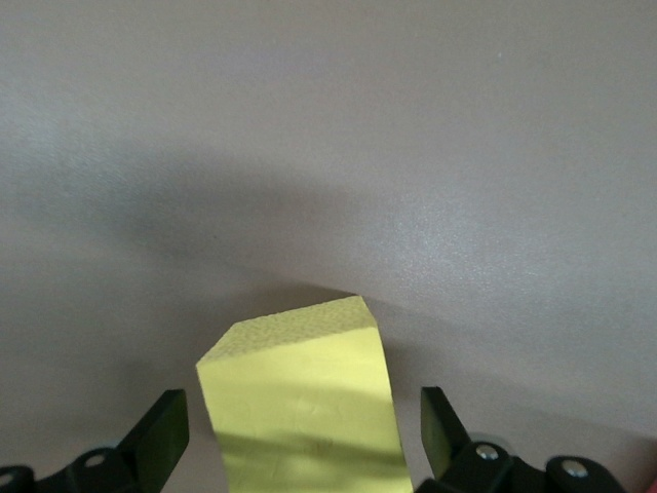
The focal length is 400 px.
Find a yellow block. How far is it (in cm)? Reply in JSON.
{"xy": [295, 384], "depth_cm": 12.6}
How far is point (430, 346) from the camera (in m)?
0.187
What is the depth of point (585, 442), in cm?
19.0
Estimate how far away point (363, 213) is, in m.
0.183
